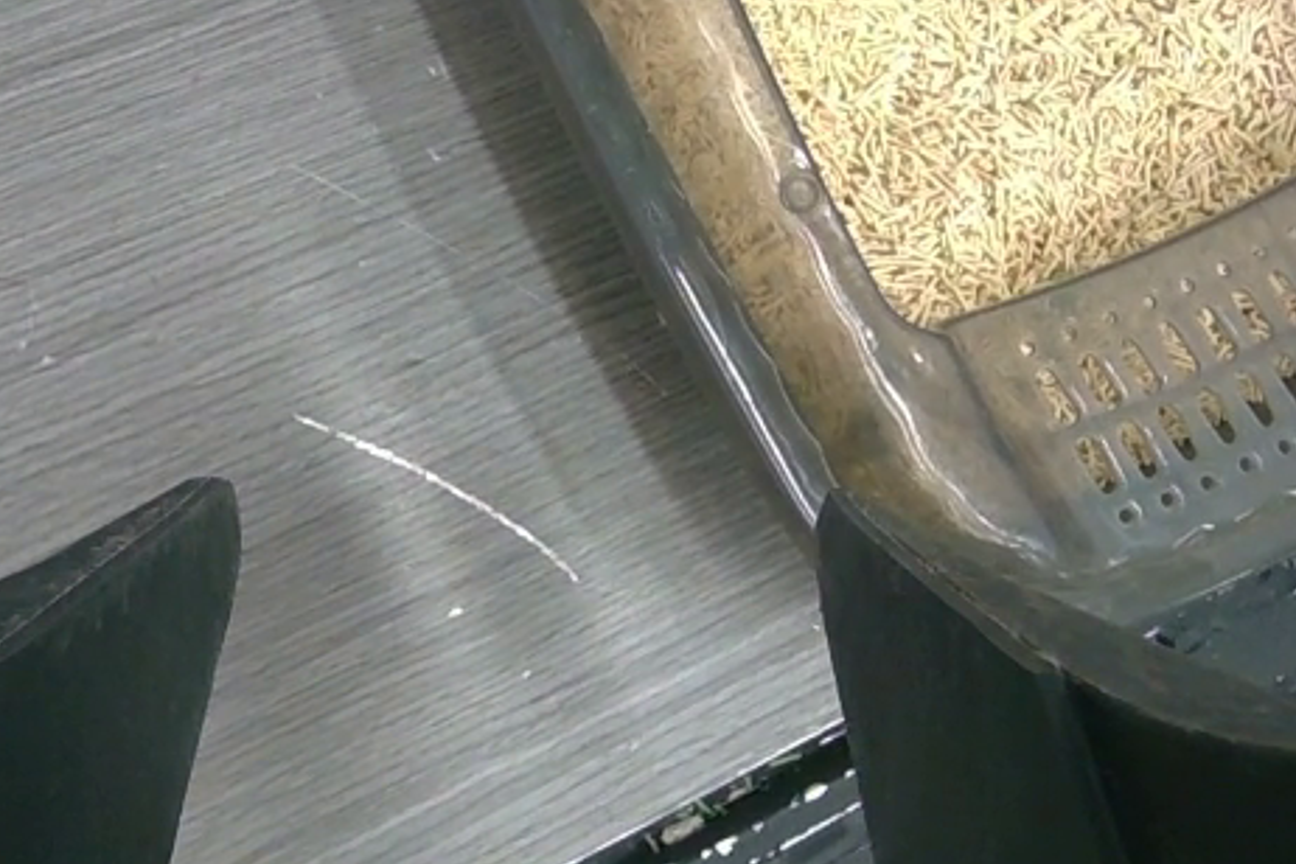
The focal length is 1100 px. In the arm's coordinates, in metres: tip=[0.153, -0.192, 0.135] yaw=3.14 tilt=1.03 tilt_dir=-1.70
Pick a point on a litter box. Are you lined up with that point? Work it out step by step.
Litter box: pixel (1129, 436)
Where the gripper would land if lowered straight down: (427, 521)
Gap right in the picture ≈ 0.133 m
Gap up in the picture ≈ 0.017 m
Picture right, in the arm's axes = (cos(yaw), sin(yaw)) = (cos(3.14), sin(3.14)) = (-1.000, 0.002)
Picture up, in the arm's axes = (-sin(yaw), cos(yaw)) = (-0.002, -1.000)
Move = gap right × picture right + gap up × picture up = 0.133 × (-1.000, 0.002) + 0.017 × (-0.002, -1.000) = (-0.133, -0.017) m
Target = tip + move = (0.153, -0.192) + (-0.133, -0.017) = (0.020, -0.209) m
Distance to move = √((-0.133)² + (-0.017)²) = 0.134 m
Lined up (within 0.02 m)? 0.134 ≥ 0.02, so no
